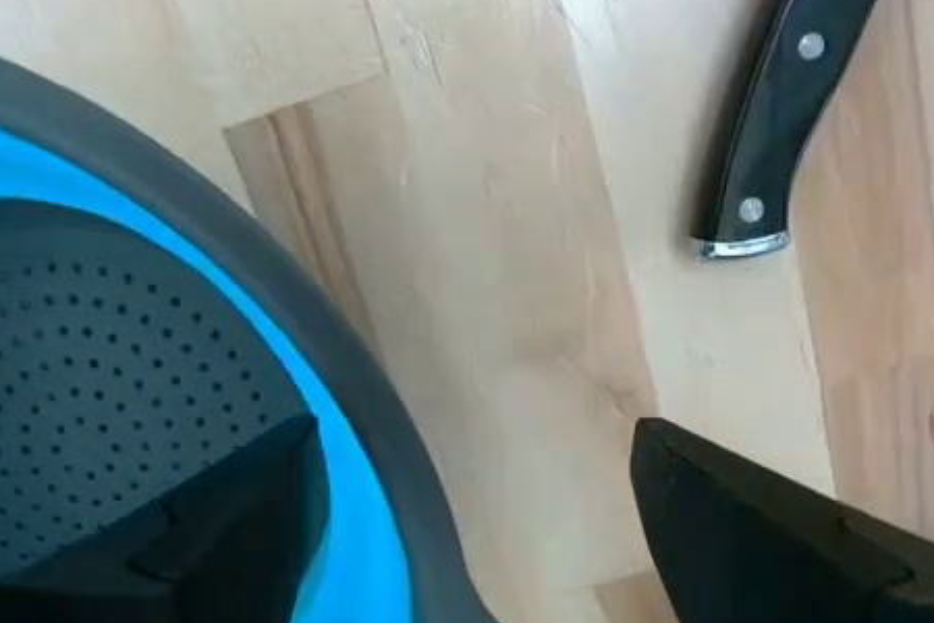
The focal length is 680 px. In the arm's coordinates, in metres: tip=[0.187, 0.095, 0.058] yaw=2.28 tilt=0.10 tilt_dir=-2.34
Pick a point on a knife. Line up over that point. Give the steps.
Knife: at (812, 36)
Spot straight below the gripper: (457, 329)
Error right in the image ≈ 0.076 m
Error up in the image ≈ 0.070 m
Image right, in the arm's axes = (cos(yaw), sin(yaw)) = (cos(2.28), sin(2.28)) = (-0.651, 0.759)
Image up, in the arm's axes = (-sin(yaw), cos(yaw)) = (-0.759, -0.651)
Move = error right * image right + error up * image up = 0.076 * (-0.651, 0.759) + 0.070 * (-0.759, -0.651) = (-0.103, 0.012) m
New position = tip + move = (0.187, 0.095) + (-0.103, 0.012) = (0.084, 0.107) m
Distance to move = sqrt((-0.103)^2 + 0.012^2) = 0.104 m
Already lined up (within 0.02 m)? 0.104 >= 0.02, so no
